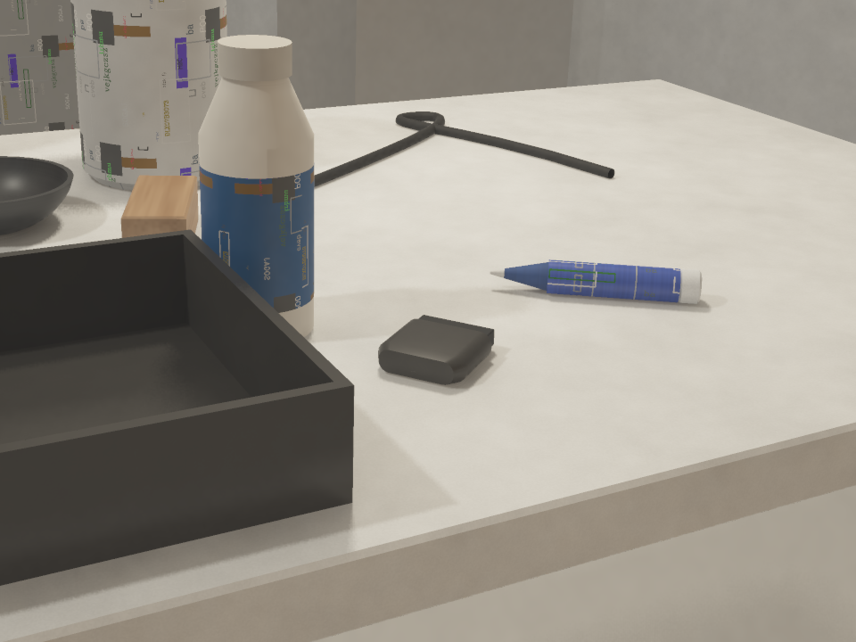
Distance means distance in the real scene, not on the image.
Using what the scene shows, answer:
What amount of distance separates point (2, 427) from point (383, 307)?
0.19m

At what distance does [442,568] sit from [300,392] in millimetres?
75

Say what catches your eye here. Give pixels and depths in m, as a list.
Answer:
- marker [609,280]: 0.601 m
- bottle [260,176]: 0.514 m

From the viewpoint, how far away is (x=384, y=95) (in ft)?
8.93

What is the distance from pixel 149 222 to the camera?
61.9 centimetres

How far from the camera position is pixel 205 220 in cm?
53.3

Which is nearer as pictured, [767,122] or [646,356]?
[646,356]

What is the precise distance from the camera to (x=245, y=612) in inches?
15.23

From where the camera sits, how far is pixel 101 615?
14.39 inches

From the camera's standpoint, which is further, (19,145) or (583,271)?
(19,145)

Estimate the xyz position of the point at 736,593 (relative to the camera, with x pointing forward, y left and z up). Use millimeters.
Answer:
(1663, -403, -356)

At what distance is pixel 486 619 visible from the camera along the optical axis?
159.2cm

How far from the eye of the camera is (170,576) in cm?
38.5

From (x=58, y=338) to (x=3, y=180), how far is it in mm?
209

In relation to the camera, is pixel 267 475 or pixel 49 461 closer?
pixel 49 461

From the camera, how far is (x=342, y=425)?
0.41 meters

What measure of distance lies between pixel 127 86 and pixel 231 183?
227 millimetres

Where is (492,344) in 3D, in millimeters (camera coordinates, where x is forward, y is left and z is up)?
(546, -28, -10)
